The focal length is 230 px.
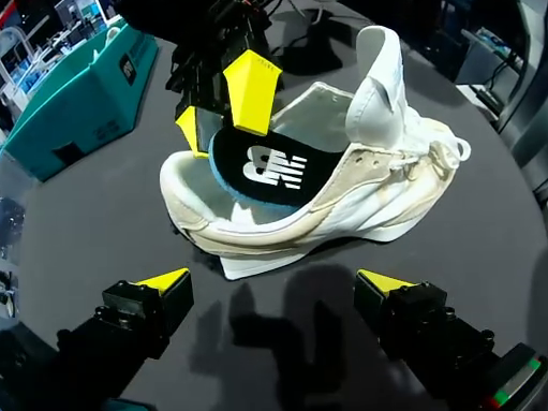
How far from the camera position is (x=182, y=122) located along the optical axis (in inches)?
5.62

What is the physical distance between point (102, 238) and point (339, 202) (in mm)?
287

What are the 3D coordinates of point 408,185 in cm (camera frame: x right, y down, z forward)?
(10.7, -1.5, 15.8)

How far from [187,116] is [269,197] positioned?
0.264ft

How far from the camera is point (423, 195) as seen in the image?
16.2 centimetres

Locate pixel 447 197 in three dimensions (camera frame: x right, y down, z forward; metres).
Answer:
(0.203, -0.006, 0.209)

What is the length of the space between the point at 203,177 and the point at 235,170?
28 millimetres

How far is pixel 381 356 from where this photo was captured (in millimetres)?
156

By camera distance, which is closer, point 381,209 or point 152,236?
point 381,209

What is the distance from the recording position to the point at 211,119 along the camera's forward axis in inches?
5.38

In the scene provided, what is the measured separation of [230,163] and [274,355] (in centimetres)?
16.4

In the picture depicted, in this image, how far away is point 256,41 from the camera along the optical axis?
10.4 cm

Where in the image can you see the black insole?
(261, 162)

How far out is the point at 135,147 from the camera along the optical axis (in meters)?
0.293

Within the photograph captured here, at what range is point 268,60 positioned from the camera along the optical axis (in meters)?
0.105

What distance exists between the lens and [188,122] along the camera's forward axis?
0.138 meters

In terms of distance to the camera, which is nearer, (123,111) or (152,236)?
(152,236)
